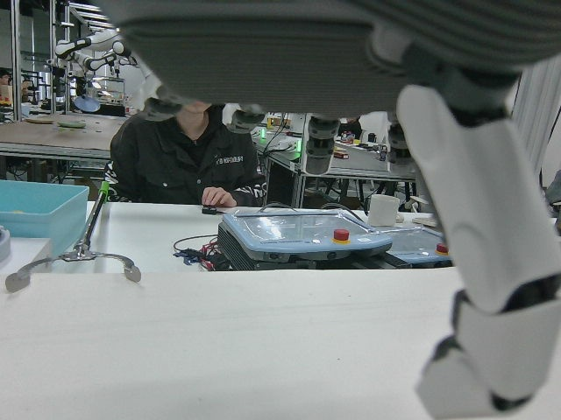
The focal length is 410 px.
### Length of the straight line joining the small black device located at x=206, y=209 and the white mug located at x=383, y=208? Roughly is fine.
0.54m

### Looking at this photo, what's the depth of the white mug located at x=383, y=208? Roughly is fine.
1.25m

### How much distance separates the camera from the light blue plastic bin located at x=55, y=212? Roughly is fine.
0.73m

